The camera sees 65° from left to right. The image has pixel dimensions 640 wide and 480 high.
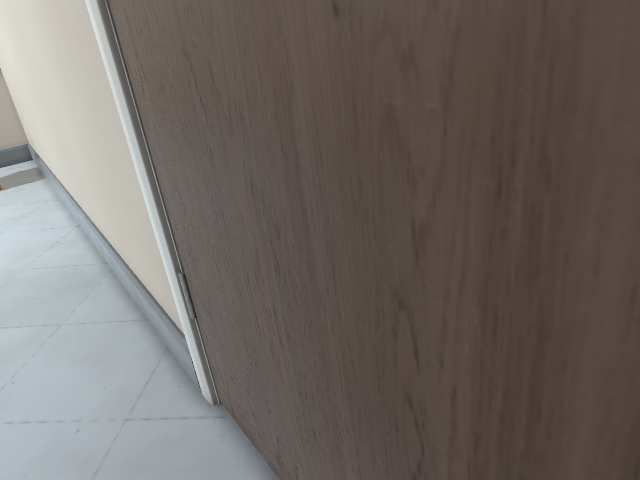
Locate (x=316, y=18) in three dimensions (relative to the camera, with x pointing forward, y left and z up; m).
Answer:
(0.308, 0.002, 0.135)

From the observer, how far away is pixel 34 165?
2981 millimetres

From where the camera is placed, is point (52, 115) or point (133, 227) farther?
point (52, 115)

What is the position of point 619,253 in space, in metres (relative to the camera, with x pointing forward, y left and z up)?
(0.199, -0.118, -0.005)

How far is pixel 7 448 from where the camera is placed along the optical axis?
3.066 ft

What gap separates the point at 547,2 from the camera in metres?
0.188

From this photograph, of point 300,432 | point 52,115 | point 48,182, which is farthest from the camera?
point 48,182

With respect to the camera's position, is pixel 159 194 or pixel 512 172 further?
pixel 159 194

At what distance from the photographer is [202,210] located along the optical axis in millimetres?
635

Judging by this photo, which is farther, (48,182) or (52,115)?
(48,182)

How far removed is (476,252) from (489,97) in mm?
81

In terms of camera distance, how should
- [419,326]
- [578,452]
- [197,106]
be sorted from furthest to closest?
1. [197,106]
2. [419,326]
3. [578,452]

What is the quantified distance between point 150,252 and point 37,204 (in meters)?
1.582

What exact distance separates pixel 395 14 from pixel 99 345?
1.160 m

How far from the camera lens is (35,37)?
1.311 m

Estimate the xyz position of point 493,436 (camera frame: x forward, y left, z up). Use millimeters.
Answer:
(305, -105, -119)

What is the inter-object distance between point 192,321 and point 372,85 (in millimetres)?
690

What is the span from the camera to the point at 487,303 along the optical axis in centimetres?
27.0

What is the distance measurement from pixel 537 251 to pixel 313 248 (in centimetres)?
21.3

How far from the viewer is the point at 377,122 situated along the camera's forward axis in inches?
11.56

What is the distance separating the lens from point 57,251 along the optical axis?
1753mm

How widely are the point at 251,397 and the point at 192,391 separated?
307 mm

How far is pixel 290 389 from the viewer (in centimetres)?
59.1
